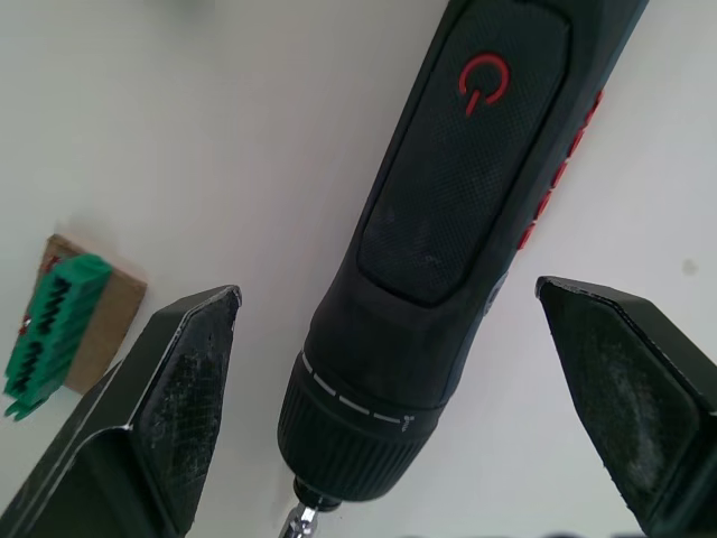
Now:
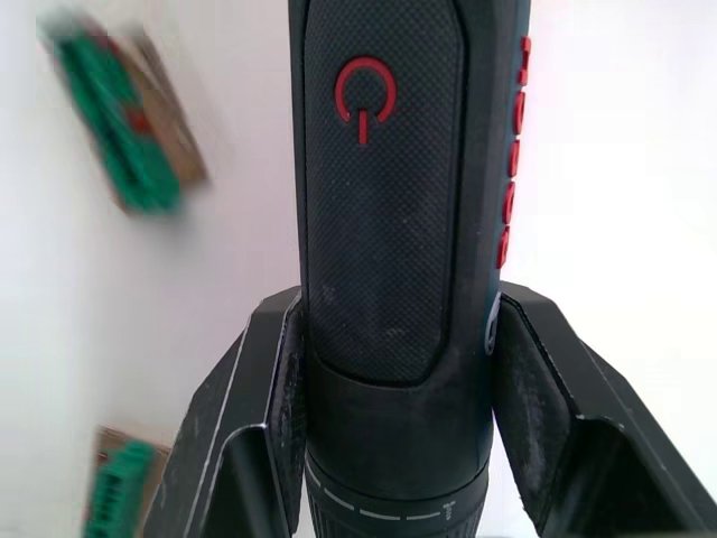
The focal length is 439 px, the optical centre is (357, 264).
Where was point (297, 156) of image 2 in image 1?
on the gripper
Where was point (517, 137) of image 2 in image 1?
on the gripper
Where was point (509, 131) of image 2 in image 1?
on the gripper
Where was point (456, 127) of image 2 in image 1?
on the gripper
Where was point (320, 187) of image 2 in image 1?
on the gripper
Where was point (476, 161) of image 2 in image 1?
on the gripper
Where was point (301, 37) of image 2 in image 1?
on the gripper
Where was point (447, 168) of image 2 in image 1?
on the gripper
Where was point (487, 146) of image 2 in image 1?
on the gripper
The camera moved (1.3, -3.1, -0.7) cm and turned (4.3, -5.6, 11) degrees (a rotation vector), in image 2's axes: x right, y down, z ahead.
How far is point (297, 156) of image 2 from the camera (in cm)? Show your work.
In image 1: it moves with the camera, so can't triangulate
Estimated depth ≈ 7.3 cm
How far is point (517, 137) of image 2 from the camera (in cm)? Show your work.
In image 1: it moves with the camera, so can't triangulate
Estimated depth ≈ 6.7 cm
